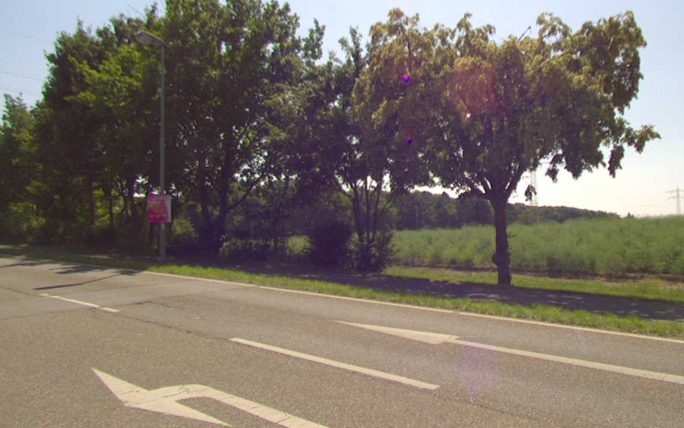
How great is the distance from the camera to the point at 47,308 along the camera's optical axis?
9.99 meters

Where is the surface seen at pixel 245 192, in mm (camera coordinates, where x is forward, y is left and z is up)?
(26688, 4224, 953)

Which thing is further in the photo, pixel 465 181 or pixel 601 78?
pixel 465 181

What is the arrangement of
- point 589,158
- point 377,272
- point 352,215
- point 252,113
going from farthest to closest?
point 252,113 > point 352,215 > point 377,272 > point 589,158

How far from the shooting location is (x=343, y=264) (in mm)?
19072

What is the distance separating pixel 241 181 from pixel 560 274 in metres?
13.7

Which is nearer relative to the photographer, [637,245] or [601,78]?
[601,78]

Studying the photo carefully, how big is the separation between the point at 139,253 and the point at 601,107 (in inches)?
842

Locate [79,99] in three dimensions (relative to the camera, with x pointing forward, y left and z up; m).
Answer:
(24.99, 10.54, 4.53)

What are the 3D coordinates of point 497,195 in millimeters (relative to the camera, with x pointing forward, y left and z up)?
(15436, -4211, 482)

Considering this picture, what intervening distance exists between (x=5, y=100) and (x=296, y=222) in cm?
2759

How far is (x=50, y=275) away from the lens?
1525cm

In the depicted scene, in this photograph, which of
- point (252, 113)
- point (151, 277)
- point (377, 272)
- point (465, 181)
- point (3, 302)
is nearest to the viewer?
point (3, 302)

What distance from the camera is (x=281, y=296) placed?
10.5 metres

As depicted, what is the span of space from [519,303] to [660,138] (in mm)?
7740

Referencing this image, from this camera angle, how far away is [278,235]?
922 inches

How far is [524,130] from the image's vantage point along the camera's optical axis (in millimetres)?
12137

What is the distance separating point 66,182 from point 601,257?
2938 centimetres

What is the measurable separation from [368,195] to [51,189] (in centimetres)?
2362

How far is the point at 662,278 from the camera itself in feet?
61.4

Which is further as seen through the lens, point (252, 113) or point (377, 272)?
point (252, 113)

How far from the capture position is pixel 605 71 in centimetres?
1359

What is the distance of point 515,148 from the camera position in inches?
564
